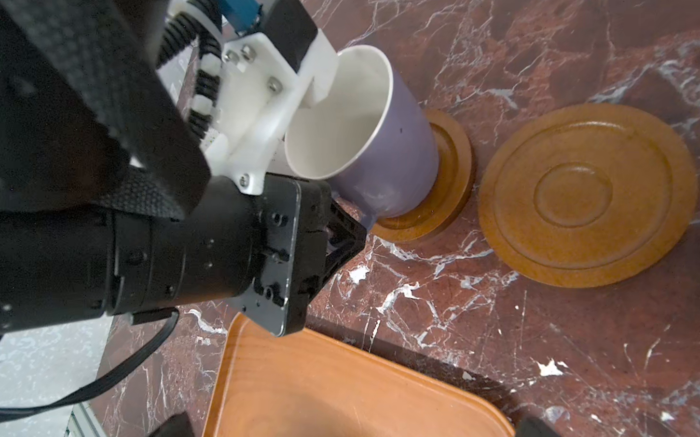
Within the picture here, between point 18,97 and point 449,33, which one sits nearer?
point 18,97

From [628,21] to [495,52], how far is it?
0.268ft

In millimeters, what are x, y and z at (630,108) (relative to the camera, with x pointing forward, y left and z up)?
(196, -163, 59)

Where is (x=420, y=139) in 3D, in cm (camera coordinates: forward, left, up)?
(21.3, -4.5, 4.6)

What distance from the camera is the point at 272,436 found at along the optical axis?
0.979ft

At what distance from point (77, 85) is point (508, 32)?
11.63 inches

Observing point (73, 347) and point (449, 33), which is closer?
point (449, 33)

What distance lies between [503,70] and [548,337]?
18.9 centimetres

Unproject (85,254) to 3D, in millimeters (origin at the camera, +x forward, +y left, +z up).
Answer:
(102, 83, -11)

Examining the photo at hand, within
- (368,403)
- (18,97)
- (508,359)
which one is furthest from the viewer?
(368,403)

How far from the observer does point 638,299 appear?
17.7 cm

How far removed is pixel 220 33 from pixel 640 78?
24.2 centimetres

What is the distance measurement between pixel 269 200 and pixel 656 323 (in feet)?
0.68

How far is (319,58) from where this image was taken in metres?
0.17

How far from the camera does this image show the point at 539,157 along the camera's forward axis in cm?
22.1

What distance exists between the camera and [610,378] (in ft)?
0.57

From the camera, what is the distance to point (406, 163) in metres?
0.21

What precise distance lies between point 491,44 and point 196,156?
270 mm

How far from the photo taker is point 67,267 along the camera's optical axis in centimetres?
9.9

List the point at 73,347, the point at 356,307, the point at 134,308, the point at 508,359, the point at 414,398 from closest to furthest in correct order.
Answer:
the point at 134,308, the point at 508,359, the point at 414,398, the point at 356,307, the point at 73,347

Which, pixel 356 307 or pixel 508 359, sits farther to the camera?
pixel 356 307

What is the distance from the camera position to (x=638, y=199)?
0.599 ft

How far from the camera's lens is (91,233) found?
10.4cm
